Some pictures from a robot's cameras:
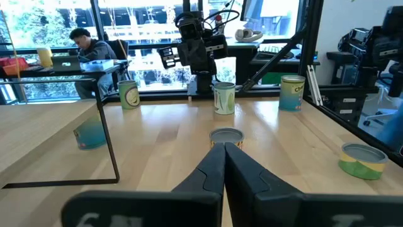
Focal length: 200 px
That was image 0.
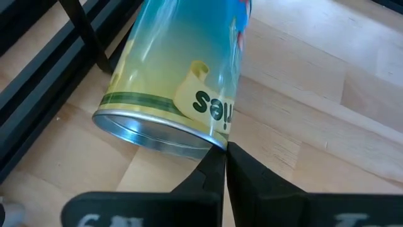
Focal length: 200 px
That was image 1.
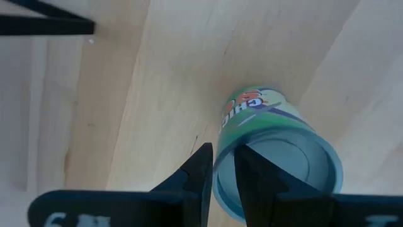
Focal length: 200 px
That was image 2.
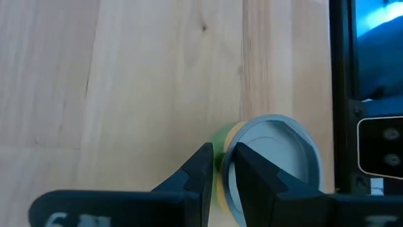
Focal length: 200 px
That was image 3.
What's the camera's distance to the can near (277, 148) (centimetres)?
12
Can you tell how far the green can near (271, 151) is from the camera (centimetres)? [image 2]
11
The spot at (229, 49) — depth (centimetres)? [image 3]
15
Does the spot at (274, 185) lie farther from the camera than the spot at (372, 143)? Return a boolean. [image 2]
false
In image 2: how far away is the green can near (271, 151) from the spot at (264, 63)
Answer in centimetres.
8
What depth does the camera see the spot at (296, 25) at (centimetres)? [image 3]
17
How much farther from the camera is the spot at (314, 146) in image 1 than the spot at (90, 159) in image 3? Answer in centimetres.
5
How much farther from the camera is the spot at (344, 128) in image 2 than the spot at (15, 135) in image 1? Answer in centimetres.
6
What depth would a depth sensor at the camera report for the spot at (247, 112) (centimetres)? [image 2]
12
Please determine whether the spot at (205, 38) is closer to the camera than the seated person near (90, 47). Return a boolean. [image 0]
true
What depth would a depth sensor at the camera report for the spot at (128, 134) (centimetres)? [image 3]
12
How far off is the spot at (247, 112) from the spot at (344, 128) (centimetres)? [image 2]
11
